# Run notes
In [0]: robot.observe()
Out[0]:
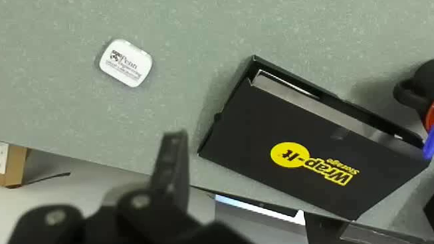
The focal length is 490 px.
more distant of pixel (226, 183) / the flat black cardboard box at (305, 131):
Pixel (226, 183)
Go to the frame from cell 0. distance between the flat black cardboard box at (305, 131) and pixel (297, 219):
43.2 cm
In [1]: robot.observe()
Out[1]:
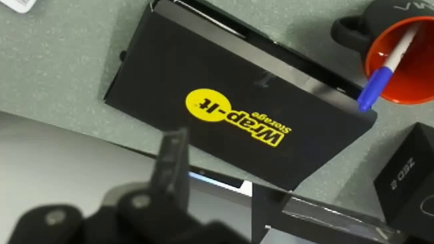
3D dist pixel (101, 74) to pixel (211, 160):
17.0 cm
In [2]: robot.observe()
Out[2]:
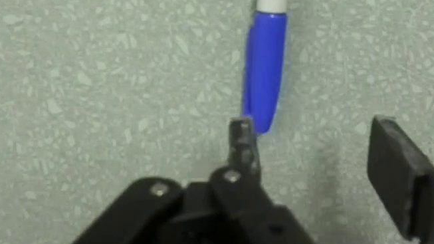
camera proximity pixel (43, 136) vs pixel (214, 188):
Pixel (214, 188)
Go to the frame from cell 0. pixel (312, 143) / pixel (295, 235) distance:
45.0 cm
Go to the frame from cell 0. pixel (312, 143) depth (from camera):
62.1 cm
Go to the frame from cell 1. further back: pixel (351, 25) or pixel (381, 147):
Pixel (381, 147)
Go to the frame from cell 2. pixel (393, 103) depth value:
20.6 cm
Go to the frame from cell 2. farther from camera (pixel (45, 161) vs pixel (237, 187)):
Pixel (45, 161)
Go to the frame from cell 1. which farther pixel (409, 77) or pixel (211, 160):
Pixel (211, 160)
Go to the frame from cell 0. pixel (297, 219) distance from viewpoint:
99.4 cm
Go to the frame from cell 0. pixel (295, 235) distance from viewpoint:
101.9 cm
